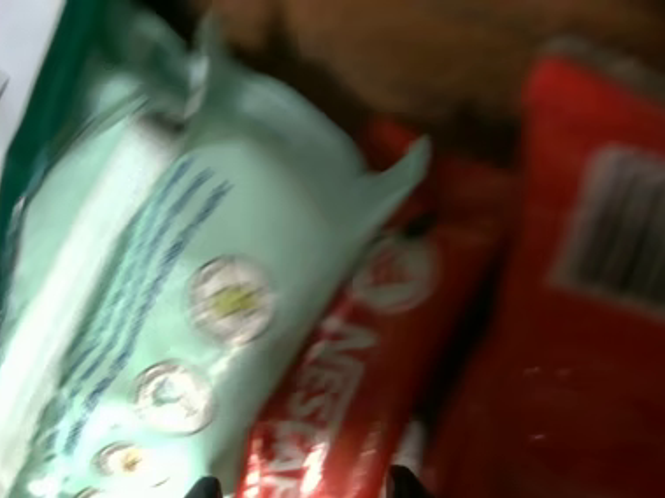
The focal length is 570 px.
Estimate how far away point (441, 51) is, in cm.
9.9
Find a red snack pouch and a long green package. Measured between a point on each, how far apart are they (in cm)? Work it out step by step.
Red snack pouch: pixel (353, 428), depth ≈ 9.7 cm
Long green package: pixel (213, 200), depth ≈ 8.5 cm
Gap across the image ≈ 4.3 cm
Depth gap = 9.7 - 8.5 = 1.2 cm
Straight-line distance = √(gap across the image² + depth gap²) = √(4.3² + 1.2²) = 4.5 cm
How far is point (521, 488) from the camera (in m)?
0.080
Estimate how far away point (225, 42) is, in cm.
10.9
